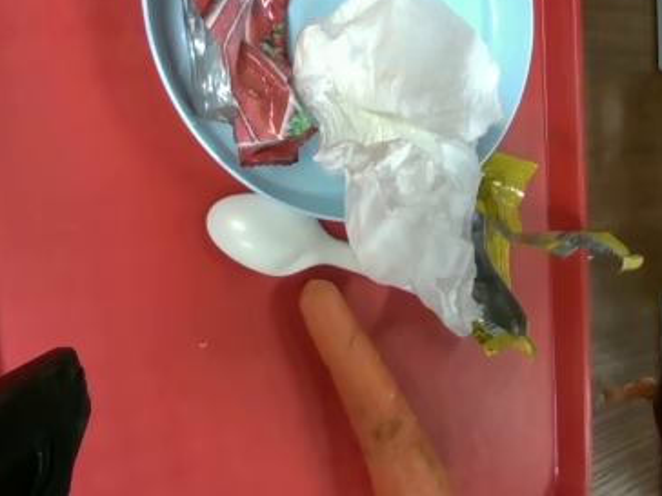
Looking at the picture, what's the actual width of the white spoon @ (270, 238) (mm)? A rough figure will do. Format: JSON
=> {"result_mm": 28}
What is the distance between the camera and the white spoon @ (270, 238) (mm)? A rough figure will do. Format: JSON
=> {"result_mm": 250}
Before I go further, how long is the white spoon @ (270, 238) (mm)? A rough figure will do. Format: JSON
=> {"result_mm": 58}
